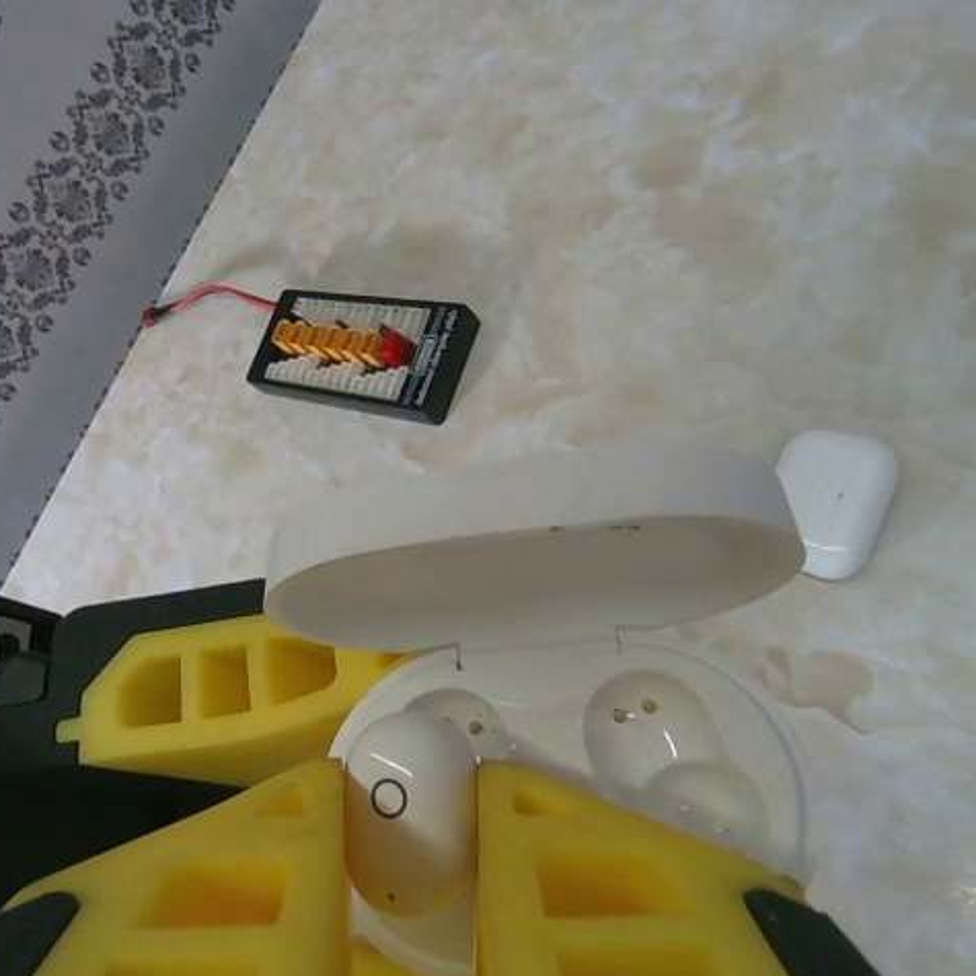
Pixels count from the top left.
(1) How far would the fingers have to move in a straight line to touch the white earbud seen at column 411, row 827?
Solution: 1.0 cm
